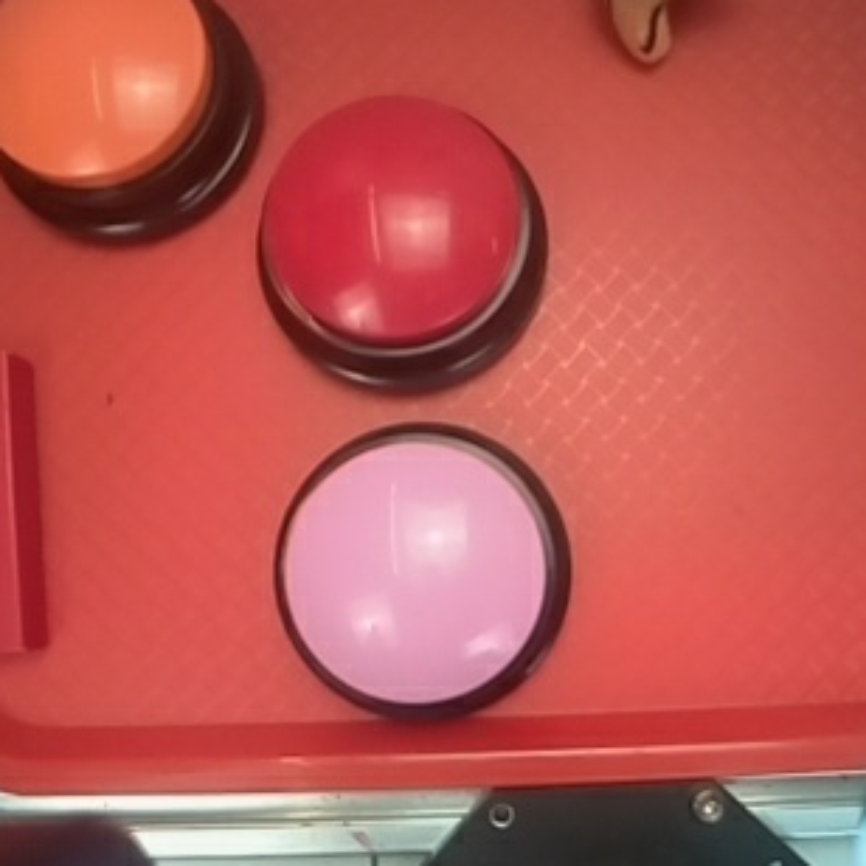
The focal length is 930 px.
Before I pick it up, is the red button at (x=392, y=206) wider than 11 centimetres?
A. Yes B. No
B
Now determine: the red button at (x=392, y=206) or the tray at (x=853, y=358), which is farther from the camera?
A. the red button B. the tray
B
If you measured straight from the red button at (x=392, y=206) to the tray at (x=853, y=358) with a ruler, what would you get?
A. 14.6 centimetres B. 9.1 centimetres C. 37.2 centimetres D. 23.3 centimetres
A
